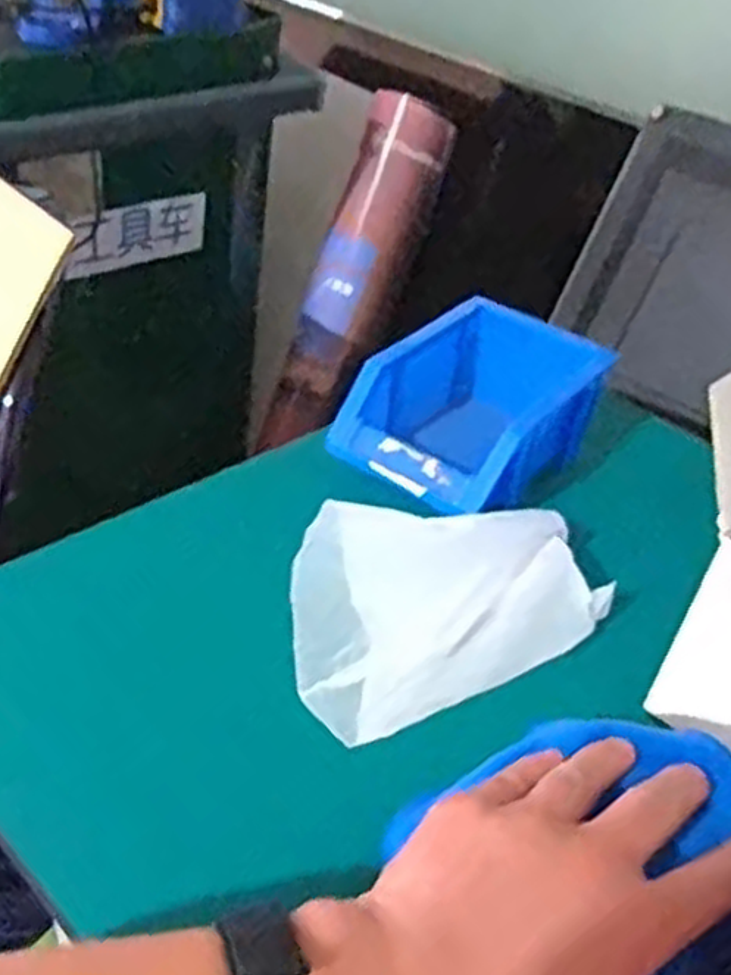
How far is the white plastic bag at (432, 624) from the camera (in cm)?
56.7
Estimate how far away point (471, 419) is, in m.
0.63
